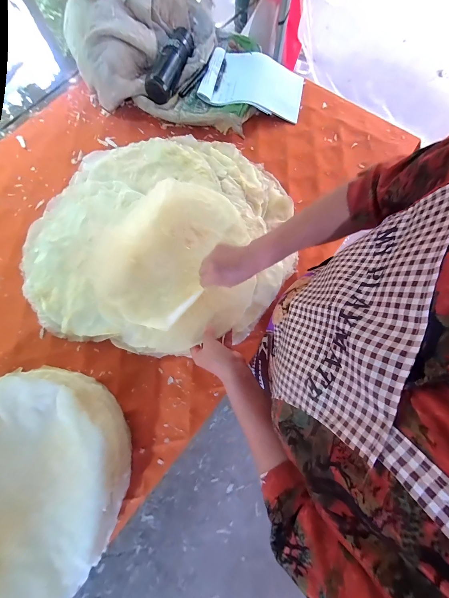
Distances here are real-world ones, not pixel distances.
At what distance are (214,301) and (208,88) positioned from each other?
2.266ft

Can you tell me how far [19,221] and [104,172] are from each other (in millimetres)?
278

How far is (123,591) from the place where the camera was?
110.1 cm

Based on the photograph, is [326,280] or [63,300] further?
[63,300]

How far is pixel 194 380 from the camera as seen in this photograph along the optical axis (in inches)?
20.93

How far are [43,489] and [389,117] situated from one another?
2.158m

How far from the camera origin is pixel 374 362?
0.184 metres

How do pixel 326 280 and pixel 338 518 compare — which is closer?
pixel 338 518

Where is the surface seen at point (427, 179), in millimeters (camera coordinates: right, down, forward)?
(218, -128, 252)

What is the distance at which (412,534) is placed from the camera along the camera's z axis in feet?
0.452

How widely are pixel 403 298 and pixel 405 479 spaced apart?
0.123 metres

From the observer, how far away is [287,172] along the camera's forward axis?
678mm

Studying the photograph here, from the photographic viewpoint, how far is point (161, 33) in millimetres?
723

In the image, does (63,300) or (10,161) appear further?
(10,161)

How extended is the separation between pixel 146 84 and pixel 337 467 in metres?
0.969

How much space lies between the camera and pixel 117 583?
3.606ft

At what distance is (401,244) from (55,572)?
676 mm

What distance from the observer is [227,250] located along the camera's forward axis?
1.419 ft

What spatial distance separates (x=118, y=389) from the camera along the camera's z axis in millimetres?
530

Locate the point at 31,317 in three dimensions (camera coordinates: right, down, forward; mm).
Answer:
(-480, 45, 583)

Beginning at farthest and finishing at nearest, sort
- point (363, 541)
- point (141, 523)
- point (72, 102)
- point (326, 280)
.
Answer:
1. point (141, 523)
2. point (72, 102)
3. point (326, 280)
4. point (363, 541)

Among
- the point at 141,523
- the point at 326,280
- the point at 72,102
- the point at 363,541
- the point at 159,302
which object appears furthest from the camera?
the point at 141,523

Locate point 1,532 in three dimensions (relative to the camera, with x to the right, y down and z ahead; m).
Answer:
(-0.377, 0.394, 0.396)
